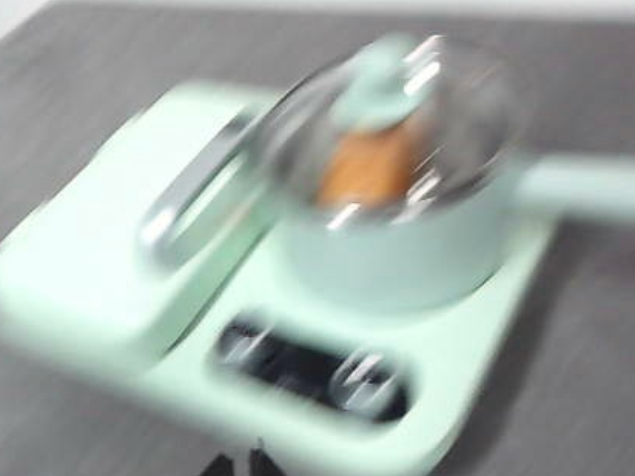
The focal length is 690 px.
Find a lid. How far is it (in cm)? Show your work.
Location: (398, 128)
Endpoints: (279, 192), (509, 71)
Apparent size = √((509 − 279)² + (192 − 71)²) = 260 px
Physical size ≈ 15.7 cm
Depth = focal length × physical size ÷ apparent size = 690 × 15.7 ÷ 260 = 41.7 cm
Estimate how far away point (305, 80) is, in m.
0.455
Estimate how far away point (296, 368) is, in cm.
42.6
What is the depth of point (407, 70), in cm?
39.4
